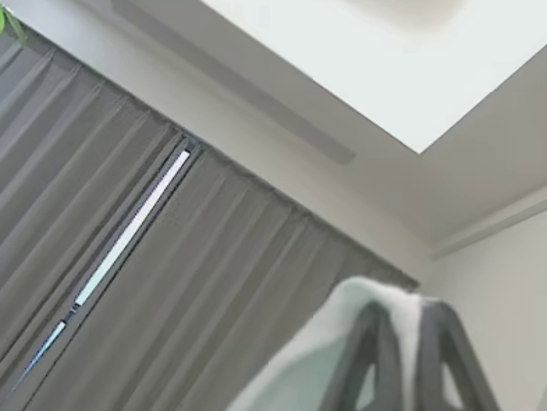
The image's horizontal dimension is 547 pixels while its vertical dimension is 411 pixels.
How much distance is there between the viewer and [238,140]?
3.903m

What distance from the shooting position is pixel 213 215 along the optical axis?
3.838m

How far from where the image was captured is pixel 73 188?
3750mm

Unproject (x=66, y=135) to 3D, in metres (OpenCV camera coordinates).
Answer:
(-1.042, -0.346, 3.814)

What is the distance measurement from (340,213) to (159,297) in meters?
1.086

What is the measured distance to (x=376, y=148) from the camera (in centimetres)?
351.2

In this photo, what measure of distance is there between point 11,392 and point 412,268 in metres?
2.161

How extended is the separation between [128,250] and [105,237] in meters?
0.133

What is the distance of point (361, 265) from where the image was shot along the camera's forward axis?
380.7cm

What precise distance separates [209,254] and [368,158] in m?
0.993

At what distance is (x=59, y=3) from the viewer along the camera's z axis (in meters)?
3.921

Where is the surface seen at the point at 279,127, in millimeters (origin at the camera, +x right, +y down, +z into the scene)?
(47, -431, 3949)

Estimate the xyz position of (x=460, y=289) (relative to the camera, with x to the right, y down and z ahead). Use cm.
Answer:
(90.3, 40.5, 320.2)

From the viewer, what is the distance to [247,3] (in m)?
3.130

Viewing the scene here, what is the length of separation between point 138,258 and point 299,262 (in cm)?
85.0

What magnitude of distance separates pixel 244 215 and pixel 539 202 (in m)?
1.655

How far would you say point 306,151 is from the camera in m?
3.960

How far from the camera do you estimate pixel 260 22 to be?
318.6cm
